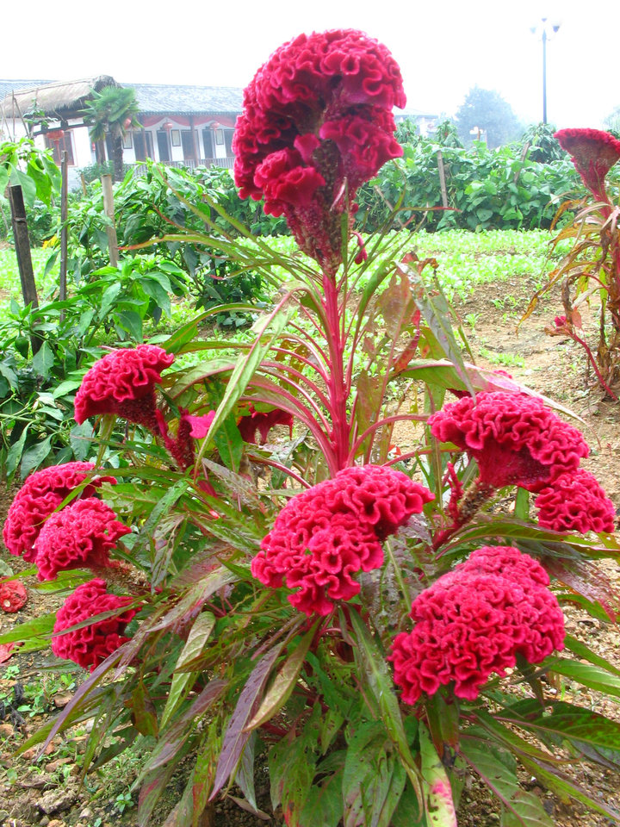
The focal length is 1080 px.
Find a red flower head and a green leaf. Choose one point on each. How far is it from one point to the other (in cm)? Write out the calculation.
Red flower head: pixel (317, 133), depth ~ 123.8 cm
Green leaf: pixel (250, 365), depth ~ 108.7 cm
Gap in the image plane ~ 28.3 cm
Depth gap = 123.8 - 108.7 = 15.1 cm
Straight-line distance = sqrt(gap in the image plane**2 + depth gap**2) = sqrt(28.3**2 + 15.1**2) = 32.1 cm
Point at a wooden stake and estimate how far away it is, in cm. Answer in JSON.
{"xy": [23, 253], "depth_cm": 272.2}
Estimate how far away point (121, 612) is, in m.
1.244
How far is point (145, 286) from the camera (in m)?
2.589
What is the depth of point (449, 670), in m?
1.047
